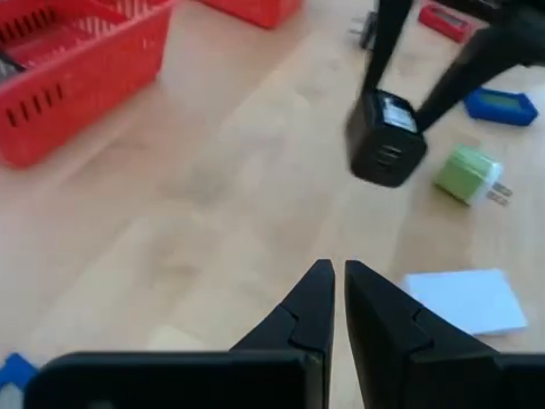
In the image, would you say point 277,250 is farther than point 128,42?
No

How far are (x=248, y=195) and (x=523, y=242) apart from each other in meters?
0.19

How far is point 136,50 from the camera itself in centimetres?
24.0

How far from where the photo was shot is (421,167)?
0.27 meters

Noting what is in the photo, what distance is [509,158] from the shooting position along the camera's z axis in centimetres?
29.2

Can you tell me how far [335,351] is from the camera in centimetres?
17.1

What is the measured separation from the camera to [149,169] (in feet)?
0.74

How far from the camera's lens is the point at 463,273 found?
0.19 meters

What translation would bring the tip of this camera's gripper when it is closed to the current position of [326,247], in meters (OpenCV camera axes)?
(0.012, 0.004, 0.101)

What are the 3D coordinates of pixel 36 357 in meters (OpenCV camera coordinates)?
(-0.094, 0.061, 0.154)

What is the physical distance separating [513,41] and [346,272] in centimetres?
12.7

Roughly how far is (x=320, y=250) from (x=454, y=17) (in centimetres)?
41.4

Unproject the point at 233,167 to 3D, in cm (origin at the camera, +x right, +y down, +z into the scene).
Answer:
(-2.4, -2.3, 23.7)

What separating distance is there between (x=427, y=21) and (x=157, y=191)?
1.277 feet

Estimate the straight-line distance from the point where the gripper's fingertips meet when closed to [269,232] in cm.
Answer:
10.4

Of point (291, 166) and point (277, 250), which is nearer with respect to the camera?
point (277, 250)

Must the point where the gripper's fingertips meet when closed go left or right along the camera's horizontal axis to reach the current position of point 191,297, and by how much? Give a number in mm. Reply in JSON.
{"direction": "left", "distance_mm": 58}

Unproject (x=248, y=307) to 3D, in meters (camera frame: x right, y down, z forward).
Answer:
(-0.012, 0.050, 0.179)

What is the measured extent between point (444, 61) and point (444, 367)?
1.346ft

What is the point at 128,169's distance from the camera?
222mm

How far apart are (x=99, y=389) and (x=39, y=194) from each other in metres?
0.20

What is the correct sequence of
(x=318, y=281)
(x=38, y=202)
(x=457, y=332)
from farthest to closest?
(x=38, y=202) > (x=318, y=281) > (x=457, y=332)

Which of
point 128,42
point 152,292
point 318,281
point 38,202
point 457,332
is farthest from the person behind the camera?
point 128,42

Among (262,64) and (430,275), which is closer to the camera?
(430,275)

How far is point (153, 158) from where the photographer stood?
0.23m

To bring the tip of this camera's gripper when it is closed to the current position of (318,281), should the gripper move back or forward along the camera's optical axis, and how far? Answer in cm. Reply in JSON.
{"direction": "back", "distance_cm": 2.0}

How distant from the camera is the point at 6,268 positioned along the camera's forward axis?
6.89 inches
